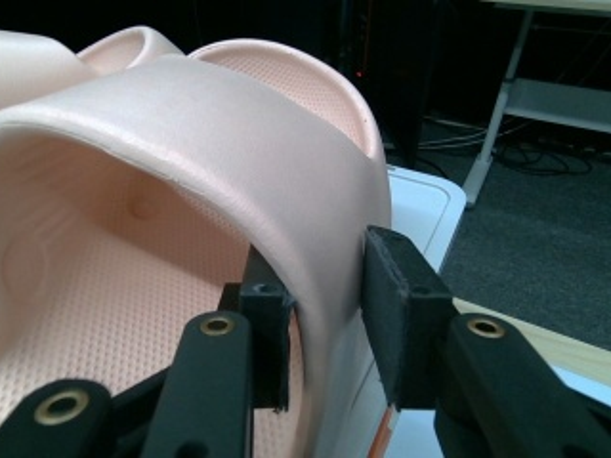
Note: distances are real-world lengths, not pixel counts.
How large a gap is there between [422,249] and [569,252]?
1514 mm

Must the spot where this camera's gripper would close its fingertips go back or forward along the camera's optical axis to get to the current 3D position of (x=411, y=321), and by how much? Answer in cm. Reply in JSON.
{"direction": "back", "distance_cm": 3.9}

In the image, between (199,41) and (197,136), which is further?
(199,41)

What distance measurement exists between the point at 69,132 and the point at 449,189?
0.733 ft

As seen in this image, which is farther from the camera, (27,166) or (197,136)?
(27,166)

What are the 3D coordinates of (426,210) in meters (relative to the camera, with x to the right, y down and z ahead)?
(0.070, -0.010, 0.243)

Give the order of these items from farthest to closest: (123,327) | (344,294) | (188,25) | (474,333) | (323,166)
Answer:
(188,25), (123,327), (323,166), (344,294), (474,333)

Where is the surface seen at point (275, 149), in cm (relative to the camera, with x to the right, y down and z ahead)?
(-0.7, -1.9, 9.7)

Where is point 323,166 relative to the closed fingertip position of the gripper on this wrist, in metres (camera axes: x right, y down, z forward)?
(0.001, -0.024, 0.004)

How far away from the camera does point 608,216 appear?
1.611 metres

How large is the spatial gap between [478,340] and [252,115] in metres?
0.074

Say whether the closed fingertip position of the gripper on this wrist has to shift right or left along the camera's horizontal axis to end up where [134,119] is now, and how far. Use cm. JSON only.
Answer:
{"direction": "left", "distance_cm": 3.8}

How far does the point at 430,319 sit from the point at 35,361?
0.135 meters

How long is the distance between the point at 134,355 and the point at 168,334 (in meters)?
0.015

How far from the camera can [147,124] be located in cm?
8.1

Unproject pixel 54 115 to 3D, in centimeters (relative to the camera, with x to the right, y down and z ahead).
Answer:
(-5.0, -2.2, 7.9)

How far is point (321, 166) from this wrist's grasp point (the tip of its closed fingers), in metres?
0.024

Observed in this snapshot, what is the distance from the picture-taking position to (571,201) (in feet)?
5.541

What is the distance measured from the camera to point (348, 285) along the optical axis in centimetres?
9.6

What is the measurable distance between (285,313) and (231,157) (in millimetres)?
33

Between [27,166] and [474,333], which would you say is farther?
[27,166]

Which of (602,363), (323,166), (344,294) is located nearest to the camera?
(344,294)

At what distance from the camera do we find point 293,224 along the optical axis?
0.084m

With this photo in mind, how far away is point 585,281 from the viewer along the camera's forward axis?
1.368 m

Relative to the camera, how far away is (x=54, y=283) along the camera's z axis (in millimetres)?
158

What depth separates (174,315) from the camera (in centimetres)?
17.3

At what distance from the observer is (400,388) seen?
0.077 metres
